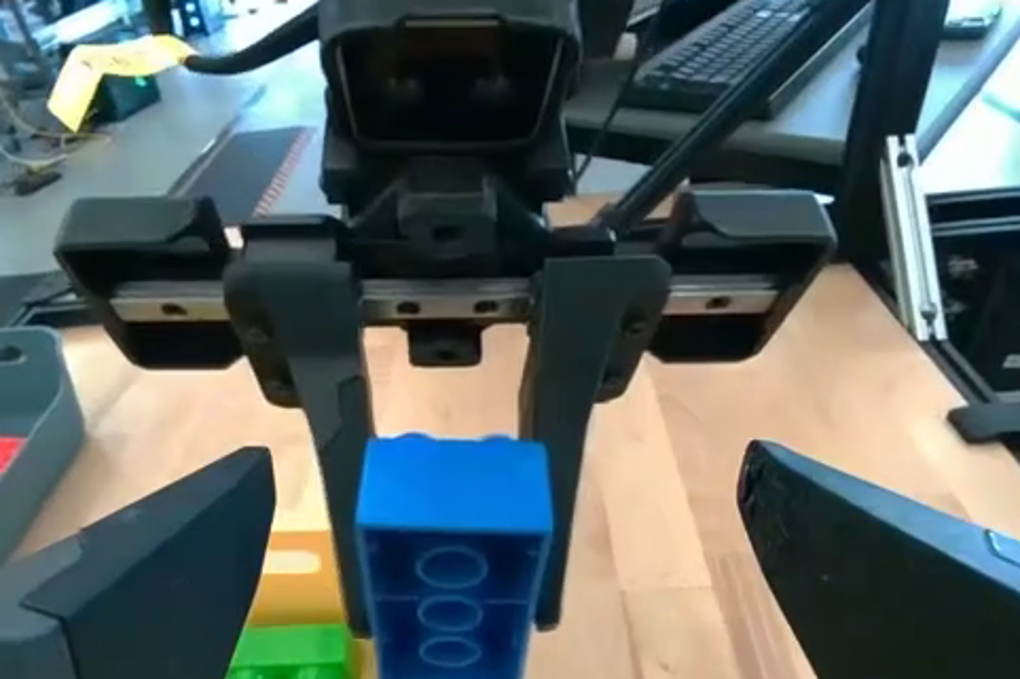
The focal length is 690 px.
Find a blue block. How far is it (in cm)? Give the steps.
Position in the image: (456, 502)
Edges: (360, 562), (542, 570)
Apparent size = √((542 - 360)² + (570 - 562)²) = 182 px
Real size ≈ 3.1 cm
Depth = focal length × real size / apparent size = 690 × 3.1 / 182 = 11.8 cm
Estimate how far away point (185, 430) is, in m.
0.503
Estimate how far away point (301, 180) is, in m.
3.048
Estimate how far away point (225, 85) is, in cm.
448.2
